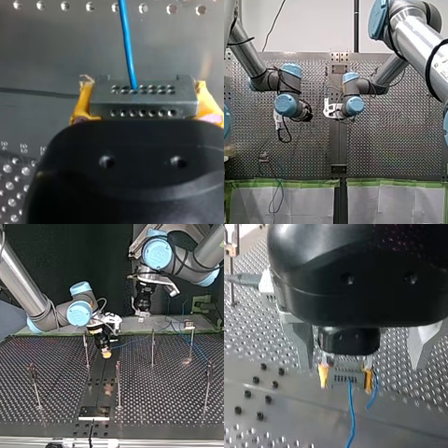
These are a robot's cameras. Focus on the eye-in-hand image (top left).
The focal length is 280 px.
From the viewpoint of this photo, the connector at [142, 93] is 11.7 cm away.
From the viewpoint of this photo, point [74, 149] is 7.3 cm away.
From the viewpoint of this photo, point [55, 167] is 6.9 cm away.
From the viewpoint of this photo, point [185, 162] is 6.6 cm away.
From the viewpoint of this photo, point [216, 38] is 19.3 cm away.
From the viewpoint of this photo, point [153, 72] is 21.3 cm away.
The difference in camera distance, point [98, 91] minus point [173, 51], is -8.5 cm.
